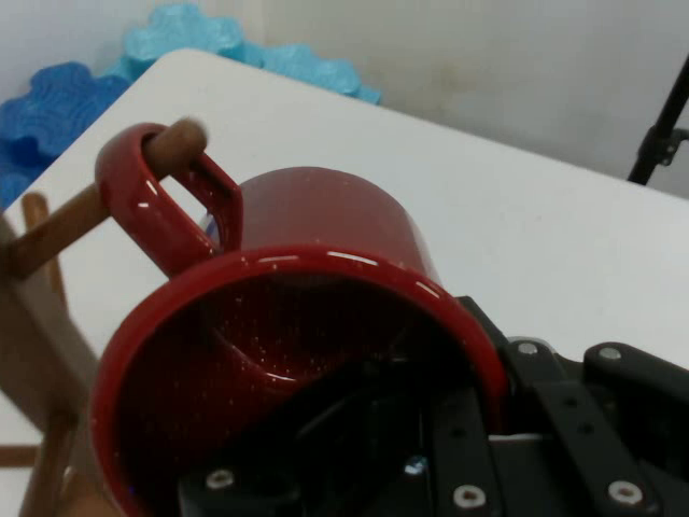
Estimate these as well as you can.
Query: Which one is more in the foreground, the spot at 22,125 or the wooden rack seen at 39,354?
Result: the wooden rack seen at 39,354
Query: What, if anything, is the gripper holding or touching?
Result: The gripper appears to be gripping the rim of a red mug.
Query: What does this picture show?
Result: A red mug hangs by its handle from a wooden peg above a white surface, with a black gripper at its rim and blue objects in the background.
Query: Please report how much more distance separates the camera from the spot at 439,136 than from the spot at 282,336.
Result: roughly 38.0 cm
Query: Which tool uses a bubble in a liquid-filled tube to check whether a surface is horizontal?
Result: A spirit level
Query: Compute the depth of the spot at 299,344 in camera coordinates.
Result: roughly 21.3 cm
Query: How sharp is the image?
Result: The image is somewhat soft and slightly blurry, especially in the background.
